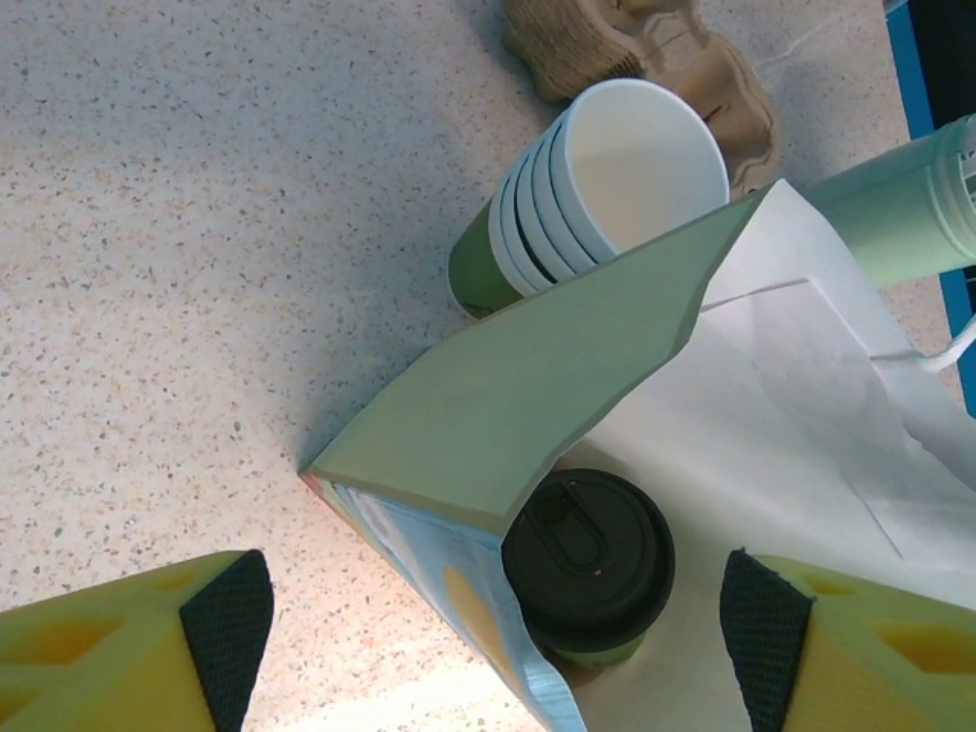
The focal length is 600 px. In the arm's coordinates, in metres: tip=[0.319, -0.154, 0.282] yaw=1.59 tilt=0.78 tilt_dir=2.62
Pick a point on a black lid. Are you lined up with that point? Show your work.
Black lid: at (587, 549)
Going straight down, the gripper lands at: (283, 501)
Gap right in the picture ≈ 0.125 m
Gap up in the picture ≈ -0.019 m
Picture right, in the arm's axes = (cos(yaw), sin(yaw)) = (cos(1.59), sin(1.59)) = (-0.019, 1.000)
Picture up, in the arm's axes = (-sin(yaw), cos(yaw)) = (-1.000, -0.019)
Move = gap right * picture right + gap up * picture up = 0.125 * (-0.019, 1.000) + (-0.019) * (-1.000, -0.019) = (0.017, 0.125) m
Goal = tip + move = (0.319, -0.154) + (0.017, 0.125) = (0.336, -0.029) m
Distance to move = sqrt(0.017^2 + 0.125^2) = 0.126 m
Lined up (within 0.02 m)? 0.126 >= 0.02, so no
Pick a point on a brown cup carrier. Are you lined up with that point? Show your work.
Brown cup carrier: at (577, 44)
Going straight down, the gripper lands at: (283, 501)
Gap right in the picture ≈ 0.145 m
Gap up in the picture ≈ 0.276 m
Picture right, in the arm's axes = (cos(yaw), sin(yaw)) = (cos(1.59), sin(1.59)) = (-0.019, 1.000)
Picture up, in the arm's axes = (-sin(yaw), cos(yaw)) = (-1.000, -0.019)
Move = gap right * picture right + gap up * picture up = 0.145 * (-0.019, 1.000) + 0.276 * (-1.000, -0.019) = (-0.279, 0.140) m
Goal = tip + move = (0.319, -0.154) + (-0.279, 0.140) = (0.040, -0.014) m
Distance to move = sqrt((-0.279)^2 + 0.140^2) = 0.312 m
Lined up (within 0.02 m)? 0.312 >= 0.02, so no
